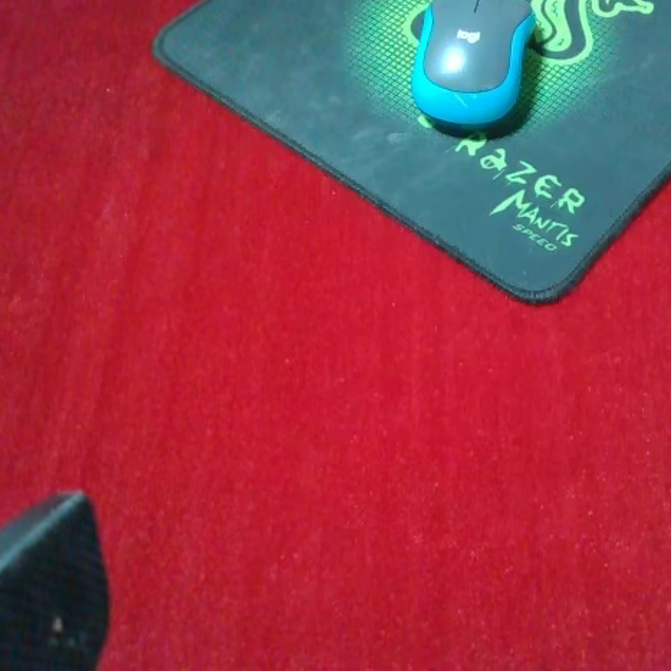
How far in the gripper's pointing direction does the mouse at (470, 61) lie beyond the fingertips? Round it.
13 inches.

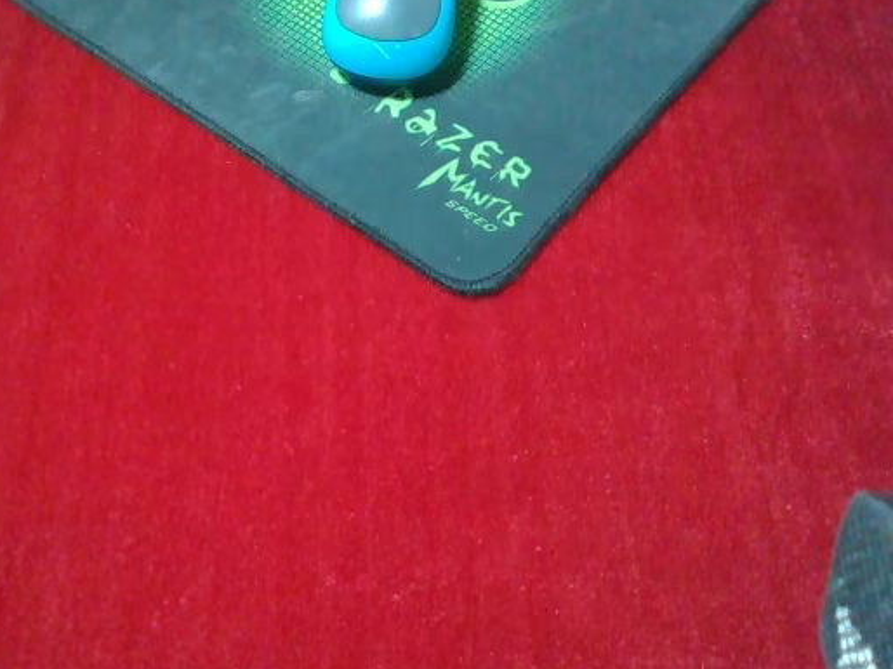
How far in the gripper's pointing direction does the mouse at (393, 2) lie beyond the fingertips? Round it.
13 inches.

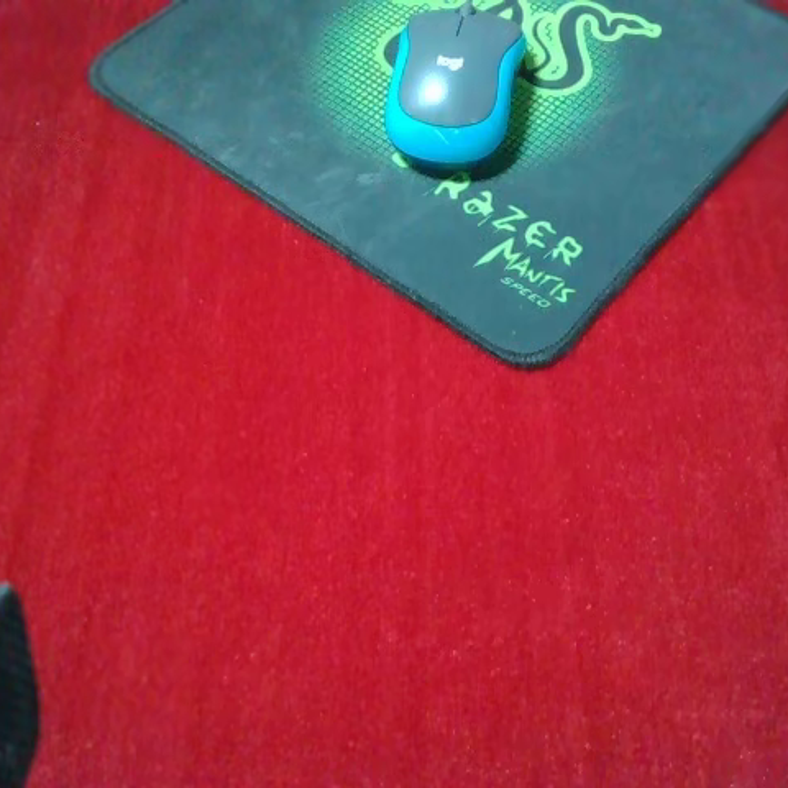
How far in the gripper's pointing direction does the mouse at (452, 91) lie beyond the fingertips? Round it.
13 inches.

